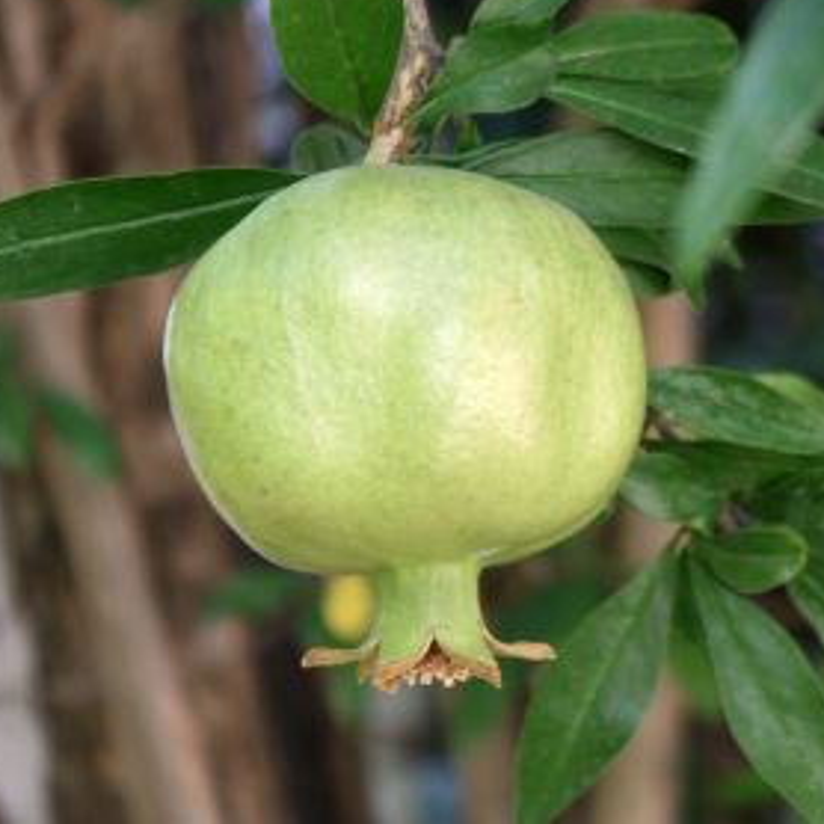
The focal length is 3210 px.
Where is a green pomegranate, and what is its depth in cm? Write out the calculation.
Pixel: (410, 392)
Endpoints: (345, 173), (493, 683)
Size in pixels = √((493 - 345)² + (683 - 173)²) = 531 px
True size ≈ 8.2 cm
Depth = focal length · true size / size in pixels = 3210 · 8.2 / 531 = 49.6 cm
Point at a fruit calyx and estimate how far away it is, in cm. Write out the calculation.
Pixel: (428, 632)
Endpoints: (303, 656), (546, 644)
Size in pixels = √((546 - 303)² + (656 - 644)²) = 243 px
True size ≈ 4.0 cm
Depth = focal length · true size / size in pixels = 3210 · 4.0 / 243 = 52.8 cm
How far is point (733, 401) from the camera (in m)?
0.568
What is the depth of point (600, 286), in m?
0.509
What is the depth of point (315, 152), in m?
0.576
